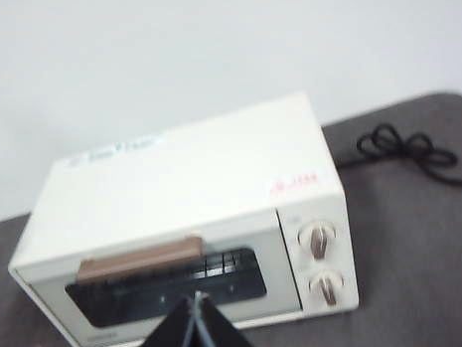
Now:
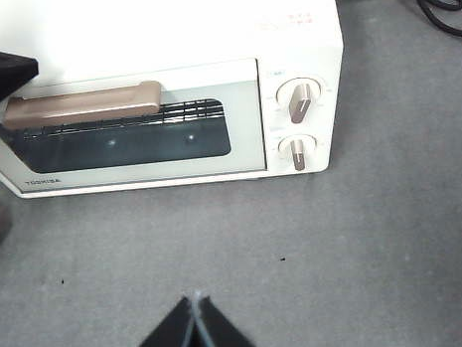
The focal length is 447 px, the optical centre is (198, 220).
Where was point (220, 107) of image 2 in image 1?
[252, 256]
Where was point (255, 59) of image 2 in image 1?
[276, 210]
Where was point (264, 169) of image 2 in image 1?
[300, 309]
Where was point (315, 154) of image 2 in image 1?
[344, 291]
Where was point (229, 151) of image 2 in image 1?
[265, 293]
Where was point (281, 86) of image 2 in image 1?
[300, 229]
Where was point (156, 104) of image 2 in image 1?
[198, 253]
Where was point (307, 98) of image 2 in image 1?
[323, 238]
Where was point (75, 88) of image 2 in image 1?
[134, 248]
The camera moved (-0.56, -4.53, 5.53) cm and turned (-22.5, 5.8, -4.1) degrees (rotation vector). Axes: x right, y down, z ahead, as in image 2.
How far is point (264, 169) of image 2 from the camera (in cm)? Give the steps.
In image 1: (300, 309)
Lens distortion: small
Without the rotation = (300, 309) rotated by (22.5, -5.8, 4.1) degrees = (252, 137)
Disparity in y = 137 - 169 = -32 px
Pixels from centre = 137 - 220 = -83 px
Depth = (focal length · move down - pixels from centre · move ahead) / disparity = (447 · (-4.53) - (-83) · 5.53) / (-32) = (-2024.91 - (-458.99)) / (-32) = -1565.92 / (-32) = 48.9 cm
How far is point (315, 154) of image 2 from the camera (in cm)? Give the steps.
In image 1: (344, 291)
Lens distortion: small
Without the rotation = (344, 291) rotated by (22.5, -5.8, 4.1) degrees = (297, 122)
Disparity in y = 122 - 154 = -32 px
Pixels from centre = 122 - 220 = -98 px
Depth = (focal length · move down - pixels from centre · move ahead) / disparity = (447 · (-4.53) - (-98) · 5.53) / (-32) = (-2024.91 - (-541.94)) / (-32) = -1482.97 / (-32) = 46.3 cm
